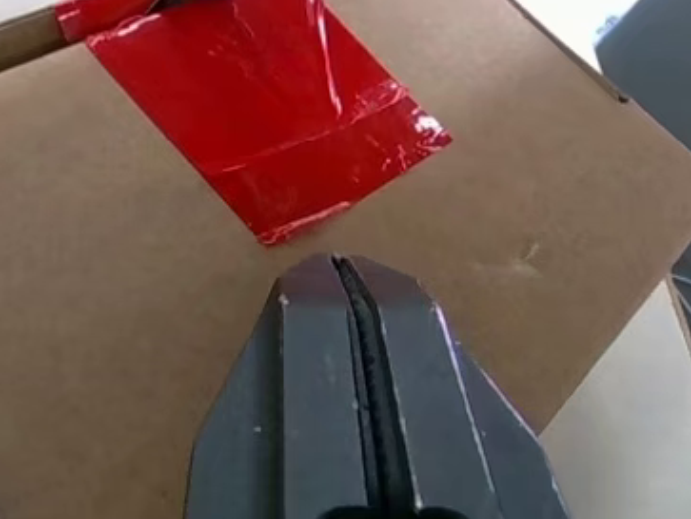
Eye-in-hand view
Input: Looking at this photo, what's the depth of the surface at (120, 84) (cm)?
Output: Somewhere near 11.5cm.
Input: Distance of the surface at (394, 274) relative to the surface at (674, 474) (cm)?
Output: I get 10.5cm.
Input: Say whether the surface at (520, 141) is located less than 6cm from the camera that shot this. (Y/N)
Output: N.
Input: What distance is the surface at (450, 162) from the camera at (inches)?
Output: 5.2in from the camera.
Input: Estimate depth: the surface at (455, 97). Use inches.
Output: I'd estimate 5.5in.
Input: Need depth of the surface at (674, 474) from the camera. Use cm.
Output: About 16.9cm.
